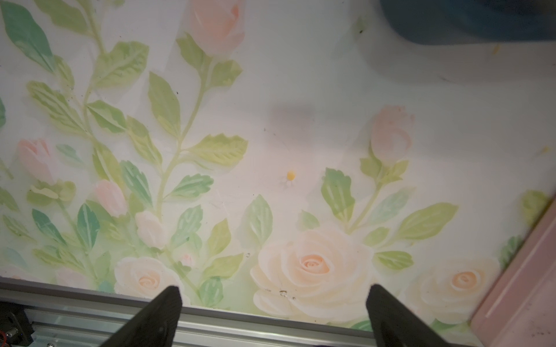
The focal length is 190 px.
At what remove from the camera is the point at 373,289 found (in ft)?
0.29

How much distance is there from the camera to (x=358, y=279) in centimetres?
20.7

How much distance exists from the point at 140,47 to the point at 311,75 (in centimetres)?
13.7

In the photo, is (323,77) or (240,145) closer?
(323,77)

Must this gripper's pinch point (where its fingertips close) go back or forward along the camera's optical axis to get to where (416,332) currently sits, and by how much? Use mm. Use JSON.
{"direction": "back", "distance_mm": 31}

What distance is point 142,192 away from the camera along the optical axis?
19.7 centimetres

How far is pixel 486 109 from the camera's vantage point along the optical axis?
14.6cm

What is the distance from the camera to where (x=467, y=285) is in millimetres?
197

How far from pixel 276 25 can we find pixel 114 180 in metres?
0.20

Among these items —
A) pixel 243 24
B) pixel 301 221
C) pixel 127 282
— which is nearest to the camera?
pixel 243 24

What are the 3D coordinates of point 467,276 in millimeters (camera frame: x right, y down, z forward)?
(194, 89, 194)

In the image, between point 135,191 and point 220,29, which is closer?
point 220,29

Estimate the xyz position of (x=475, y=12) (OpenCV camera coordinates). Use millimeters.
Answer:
(77, -59, 74)

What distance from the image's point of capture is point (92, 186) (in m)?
0.20

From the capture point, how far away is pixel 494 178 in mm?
162

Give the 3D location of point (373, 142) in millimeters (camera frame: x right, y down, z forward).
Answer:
(83, -29, 161)

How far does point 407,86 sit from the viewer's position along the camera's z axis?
146 millimetres

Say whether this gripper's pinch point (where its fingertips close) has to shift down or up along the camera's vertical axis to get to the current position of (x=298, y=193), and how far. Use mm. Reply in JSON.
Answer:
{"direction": "up", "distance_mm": 39}

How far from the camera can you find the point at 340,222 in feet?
0.61

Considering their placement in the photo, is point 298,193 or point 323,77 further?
point 298,193

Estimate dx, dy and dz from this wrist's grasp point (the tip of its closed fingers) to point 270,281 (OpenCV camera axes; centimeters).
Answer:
(-0.3, 5.6, 12.4)

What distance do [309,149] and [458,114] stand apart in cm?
11.4

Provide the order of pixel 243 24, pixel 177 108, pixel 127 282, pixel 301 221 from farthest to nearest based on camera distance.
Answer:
pixel 127 282 → pixel 301 221 → pixel 177 108 → pixel 243 24

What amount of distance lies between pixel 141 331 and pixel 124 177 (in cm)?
17.0

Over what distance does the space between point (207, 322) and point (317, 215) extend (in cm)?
19.9

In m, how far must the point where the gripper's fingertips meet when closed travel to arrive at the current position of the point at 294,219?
0.10

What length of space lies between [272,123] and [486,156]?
175 millimetres
